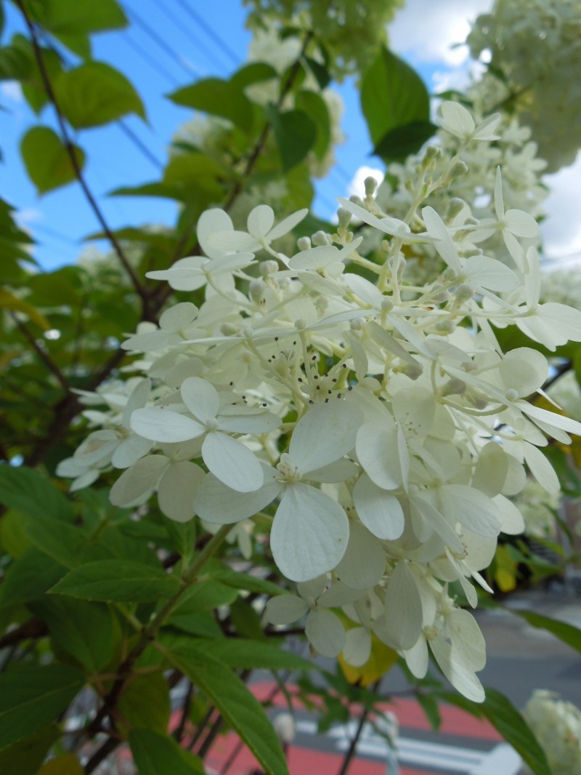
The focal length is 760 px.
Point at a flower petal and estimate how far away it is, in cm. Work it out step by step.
Pixel: (308, 533)
Endpoints: (304, 579), (311, 486)
Apparent span = sqrt((311 - 304)**2 + (579 - 486)**2) = 93 px
Actual span ~ 2.0 cm
Distance from the camera = focal length * actual span / apparent span = 760 * 2.0 / 93 = 16.3 cm
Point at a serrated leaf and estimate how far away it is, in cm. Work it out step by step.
Pixel: (250, 655)
Endpoints: (174, 647), (315, 666)
Apparent span = sqrt((315 - 174)**2 + (666 - 647)**2) = 142 px
Actual span ~ 4.6 cm
Distance from the camera = focal length * actual span / apparent span = 760 * 4.6 / 142 = 24.6 cm
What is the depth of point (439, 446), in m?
0.186
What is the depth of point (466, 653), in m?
0.195
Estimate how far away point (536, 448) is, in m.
0.196
